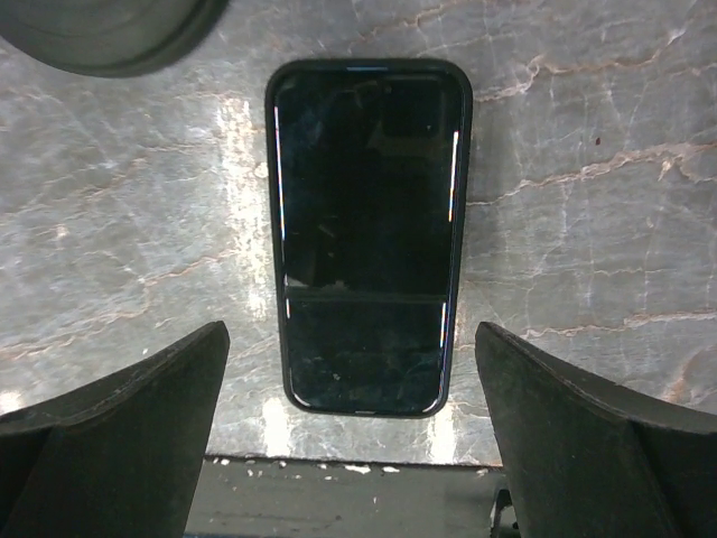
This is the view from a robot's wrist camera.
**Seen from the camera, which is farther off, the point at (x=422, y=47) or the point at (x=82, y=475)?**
The point at (x=422, y=47).

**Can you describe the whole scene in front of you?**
A black, phone-like rectangular object with rounded corners and a glossy face lies on a grey, marble-patterned surface with light veins. Two dark gripper fingers reach in from the lower left and lower right, and part of a dark rounded object shows in the upper left corner. A dark strip runs along the bottom, beyond the edge of the marbled surface.

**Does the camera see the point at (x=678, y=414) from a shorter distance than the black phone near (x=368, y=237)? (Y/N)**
Y.

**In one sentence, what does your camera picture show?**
It shows a glossy black phone-like object lying on a grey marbled surface, with my two dark gripper fingers at the lower corners.

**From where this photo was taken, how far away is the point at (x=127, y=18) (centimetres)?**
14.9 centimeters.

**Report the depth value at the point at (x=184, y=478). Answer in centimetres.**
11.1 centimeters.

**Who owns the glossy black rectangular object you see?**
I can't tell from the photo.

